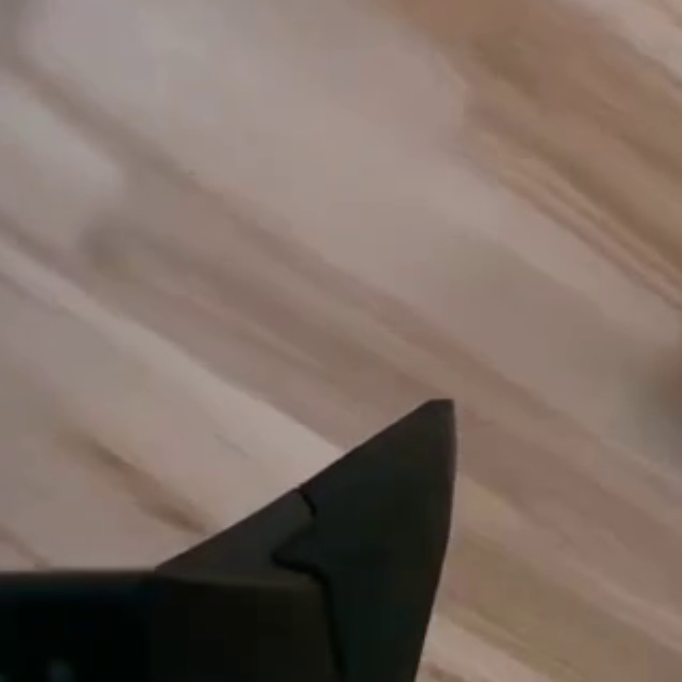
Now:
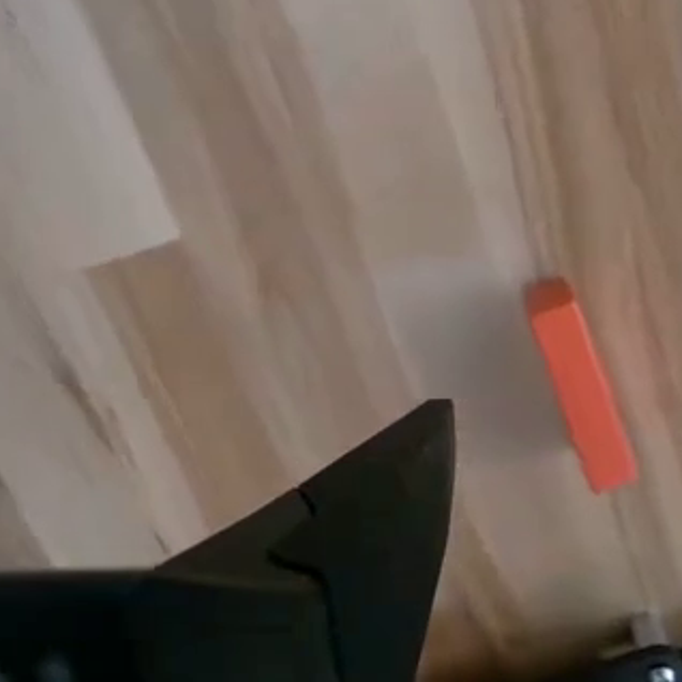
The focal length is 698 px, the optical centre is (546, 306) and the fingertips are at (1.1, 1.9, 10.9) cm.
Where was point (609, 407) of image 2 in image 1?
out of view
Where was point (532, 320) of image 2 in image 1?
out of view
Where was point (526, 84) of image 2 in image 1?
[573, 198]
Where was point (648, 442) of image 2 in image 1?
out of view
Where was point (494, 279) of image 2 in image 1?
[657, 346]
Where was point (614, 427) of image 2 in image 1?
out of view
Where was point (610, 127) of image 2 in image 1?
[657, 174]
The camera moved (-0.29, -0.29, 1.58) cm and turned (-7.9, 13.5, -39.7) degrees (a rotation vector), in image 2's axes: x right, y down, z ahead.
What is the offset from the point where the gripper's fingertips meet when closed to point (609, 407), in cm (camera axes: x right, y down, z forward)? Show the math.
In image 1: out of view, so can't triangulate
Depth ≈ 20.7 cm
Right of the camera = (x - centre x) × depth / focal length = (609 - 546) × 20.7 / 698 = 1.9 cm
Down from the camera = (y - centre y) × depth / focal length = (407 - 306) × 20.7 / 698 = 3.0 cm
Offset = (right, down, depth) - fingertips = (1.9, 3.0, 20.7) - (1.1, 1.9, 10.9) = (0.8, 1.1, 9.8) cm
Would closing now pinch that exact spot? no
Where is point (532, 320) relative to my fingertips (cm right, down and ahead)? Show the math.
In image 1: out of view, so can't triangulate
Depth ≈ 19.7 cm
Right of the camera = (x - centre x) × depth / focal length = (532 - 546) × 19.7 / 698 = -0.4 cm
Down from the camera = (y - centre y) × depth / focal length = (320 - 306) × 19.7 / 698 = 0.4 cm
Offset = (right, down, depth) - fingertips = (-0.4, 0.4, 19.7) - (1.1, 1.9, 10.9) = (-1.5, -1.5, 8.8) cm
Would closing now pinch that exact spot? no
